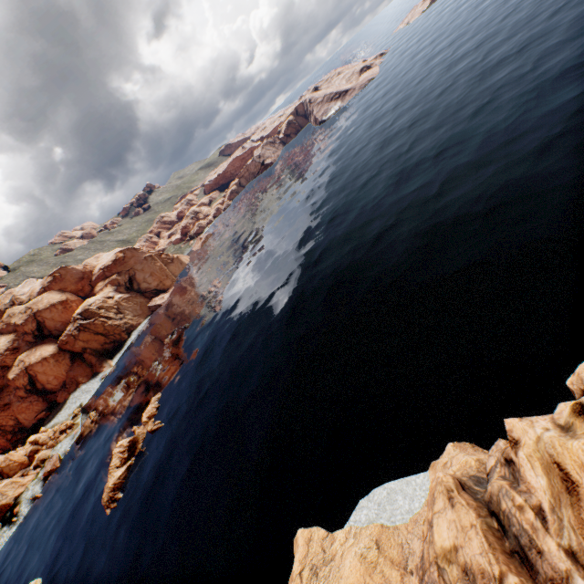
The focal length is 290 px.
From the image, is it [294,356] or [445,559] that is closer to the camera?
[445,559]

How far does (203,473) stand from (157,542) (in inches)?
296

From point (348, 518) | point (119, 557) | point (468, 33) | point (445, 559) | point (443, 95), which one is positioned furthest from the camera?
point (468, 33)

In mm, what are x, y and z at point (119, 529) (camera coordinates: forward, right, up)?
(35656, -21004, -29026)

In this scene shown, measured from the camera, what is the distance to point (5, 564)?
47.8 metres

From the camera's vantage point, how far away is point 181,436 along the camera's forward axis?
40281mm

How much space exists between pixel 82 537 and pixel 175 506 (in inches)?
767

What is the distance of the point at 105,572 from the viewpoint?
3247 centimetres

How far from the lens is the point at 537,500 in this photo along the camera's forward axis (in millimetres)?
7520

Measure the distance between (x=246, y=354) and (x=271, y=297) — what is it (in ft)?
36.8

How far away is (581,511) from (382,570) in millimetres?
13536

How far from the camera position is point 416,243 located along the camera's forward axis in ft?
117

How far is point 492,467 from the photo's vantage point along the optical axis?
11.3m

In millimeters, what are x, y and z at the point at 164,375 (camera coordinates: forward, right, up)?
(57250, -24957, -16370)

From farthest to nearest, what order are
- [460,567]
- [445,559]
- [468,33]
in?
[468,33]
[445,559]
[460,567]

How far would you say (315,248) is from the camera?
52.0 metres

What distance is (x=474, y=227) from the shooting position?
103 feet

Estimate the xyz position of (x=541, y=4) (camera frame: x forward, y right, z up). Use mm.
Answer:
(59844, 51148, 59002)

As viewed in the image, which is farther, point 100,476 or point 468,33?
point 468,33

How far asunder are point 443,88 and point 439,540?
80085 millimetres

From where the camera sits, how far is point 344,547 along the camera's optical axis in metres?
18.9

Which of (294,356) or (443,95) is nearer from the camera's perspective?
(294,356)

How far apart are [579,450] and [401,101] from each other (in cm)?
9022
